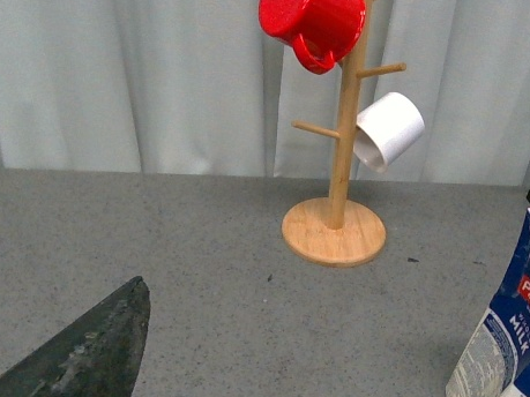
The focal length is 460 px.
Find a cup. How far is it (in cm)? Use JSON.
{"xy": [392, 122], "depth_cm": 50.6}
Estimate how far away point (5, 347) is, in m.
0.42
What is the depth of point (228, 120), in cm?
64.9
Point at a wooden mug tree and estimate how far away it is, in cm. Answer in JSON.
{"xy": [333, 231], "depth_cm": 57.6}
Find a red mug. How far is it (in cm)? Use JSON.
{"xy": [312, 12], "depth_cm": 37.8}
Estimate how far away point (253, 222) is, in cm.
60.3
